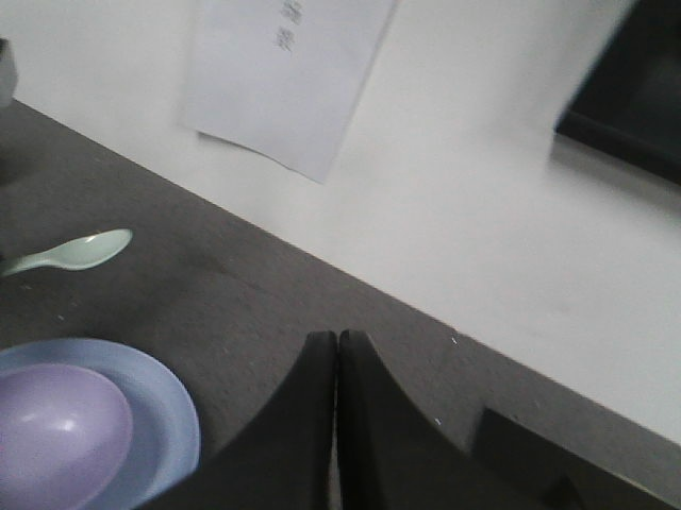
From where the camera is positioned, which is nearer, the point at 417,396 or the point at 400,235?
the point at 417,396

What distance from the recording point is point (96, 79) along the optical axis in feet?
2.624

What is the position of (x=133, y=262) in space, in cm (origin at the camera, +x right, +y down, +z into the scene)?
(-22.8, 3.4, 58.7)

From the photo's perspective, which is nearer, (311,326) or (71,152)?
(311,326)

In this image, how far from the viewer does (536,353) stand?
0.639m

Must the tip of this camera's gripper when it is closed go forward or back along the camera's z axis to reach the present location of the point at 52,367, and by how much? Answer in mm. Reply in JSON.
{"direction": "forward", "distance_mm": 292}

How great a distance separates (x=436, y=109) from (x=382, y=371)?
0.525 m

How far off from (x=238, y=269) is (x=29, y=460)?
0.349 metres

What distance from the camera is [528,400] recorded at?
584 millimetres

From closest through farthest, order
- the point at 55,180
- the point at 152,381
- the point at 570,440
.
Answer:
the point at 152,381
the point at 570,440
the point at 55,180

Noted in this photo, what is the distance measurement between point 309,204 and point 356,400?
0.656 m

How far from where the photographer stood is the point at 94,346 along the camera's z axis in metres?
0.455

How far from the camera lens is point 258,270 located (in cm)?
70.4

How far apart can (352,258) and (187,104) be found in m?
0.317

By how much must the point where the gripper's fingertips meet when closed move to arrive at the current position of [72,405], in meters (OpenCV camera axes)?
(-0.206, 0.105, 0.290)

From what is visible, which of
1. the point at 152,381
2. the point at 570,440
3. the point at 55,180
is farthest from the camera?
the point at 55,180

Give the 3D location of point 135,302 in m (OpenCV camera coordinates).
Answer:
(-0.211, 0.073, 0.550)

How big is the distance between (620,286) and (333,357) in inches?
21.98

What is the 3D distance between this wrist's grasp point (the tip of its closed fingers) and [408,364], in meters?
0.457

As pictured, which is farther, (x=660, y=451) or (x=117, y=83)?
(x=117, y=83)

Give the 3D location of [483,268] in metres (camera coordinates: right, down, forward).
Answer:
(0.176, 0.044, 0.640)

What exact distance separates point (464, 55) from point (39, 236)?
0.500 metres

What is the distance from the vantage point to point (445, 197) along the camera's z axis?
24.55 inches

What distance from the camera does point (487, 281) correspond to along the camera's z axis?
642 mm

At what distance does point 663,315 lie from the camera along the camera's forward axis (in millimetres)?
544

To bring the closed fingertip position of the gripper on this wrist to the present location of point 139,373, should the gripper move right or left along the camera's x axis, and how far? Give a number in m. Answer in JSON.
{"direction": "left", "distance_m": 0.173}

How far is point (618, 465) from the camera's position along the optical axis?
58.0 centimetres
